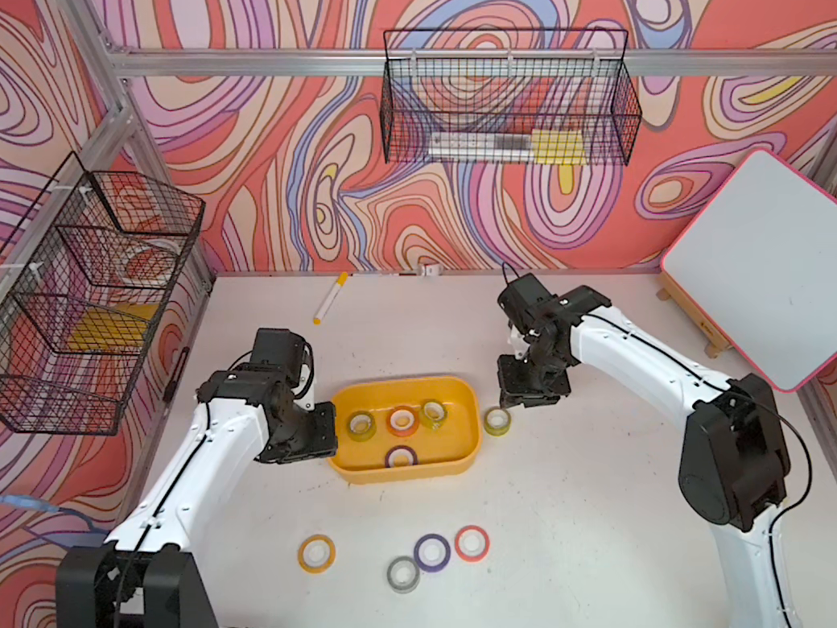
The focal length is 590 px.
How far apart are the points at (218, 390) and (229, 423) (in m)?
0.058
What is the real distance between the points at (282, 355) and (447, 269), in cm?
62.7
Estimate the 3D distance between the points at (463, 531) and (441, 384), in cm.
24.8
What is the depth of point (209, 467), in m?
0.506
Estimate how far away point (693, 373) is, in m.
0.583
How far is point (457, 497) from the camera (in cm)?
92.5
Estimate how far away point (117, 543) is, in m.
0.438
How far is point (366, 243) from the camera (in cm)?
120.8
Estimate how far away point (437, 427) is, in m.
0.985
